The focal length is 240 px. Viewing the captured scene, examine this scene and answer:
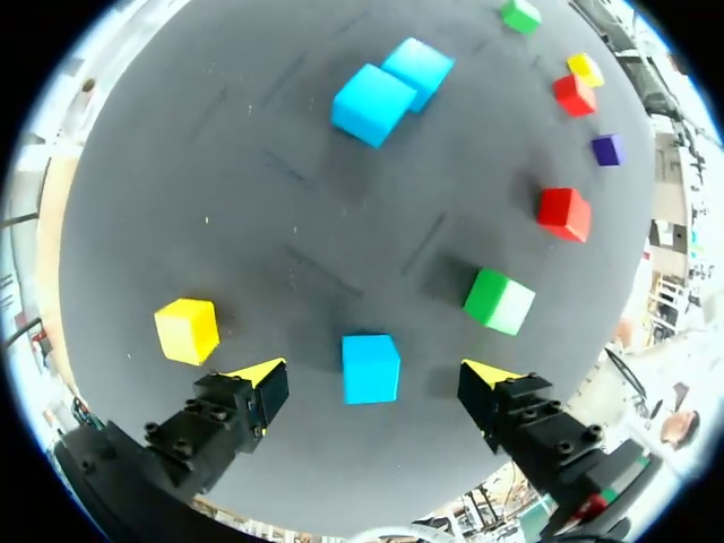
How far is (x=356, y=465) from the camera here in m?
0.17

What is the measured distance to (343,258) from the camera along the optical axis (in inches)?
5.15

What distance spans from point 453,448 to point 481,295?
17.5 centimetres

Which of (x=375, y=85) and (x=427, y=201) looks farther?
(x=427, y=201)

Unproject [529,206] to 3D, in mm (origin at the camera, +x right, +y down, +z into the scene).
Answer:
(113, -51, 139)

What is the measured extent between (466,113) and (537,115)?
0.249ft

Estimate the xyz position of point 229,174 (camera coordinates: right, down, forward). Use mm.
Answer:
(-83, -59, 110)

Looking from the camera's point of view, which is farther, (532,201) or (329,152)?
(532,201)

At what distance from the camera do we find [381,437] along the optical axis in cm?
16.8

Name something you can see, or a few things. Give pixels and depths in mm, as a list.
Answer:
- dark table (225,205): 114 mm
- lone blue cube (371,368): 117 mm
- yellow cube (186,328): 99 mm

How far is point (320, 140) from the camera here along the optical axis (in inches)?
4.48

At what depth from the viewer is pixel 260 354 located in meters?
0.14

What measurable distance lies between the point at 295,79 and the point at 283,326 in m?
0.15

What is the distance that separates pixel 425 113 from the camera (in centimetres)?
11.7

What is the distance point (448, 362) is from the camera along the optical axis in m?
0.16

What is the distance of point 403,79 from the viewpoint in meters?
0.09

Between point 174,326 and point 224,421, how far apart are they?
0.271 ft

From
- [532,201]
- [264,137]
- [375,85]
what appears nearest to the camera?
[375,85]
